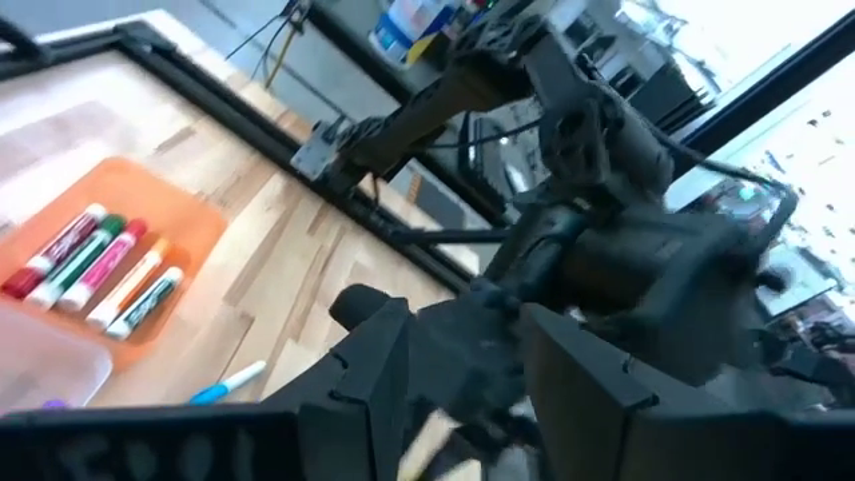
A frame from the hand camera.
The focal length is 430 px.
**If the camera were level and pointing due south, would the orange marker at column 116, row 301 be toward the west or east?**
East

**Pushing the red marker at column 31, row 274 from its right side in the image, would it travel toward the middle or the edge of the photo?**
The edge

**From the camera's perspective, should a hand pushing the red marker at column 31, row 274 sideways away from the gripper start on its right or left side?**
Right

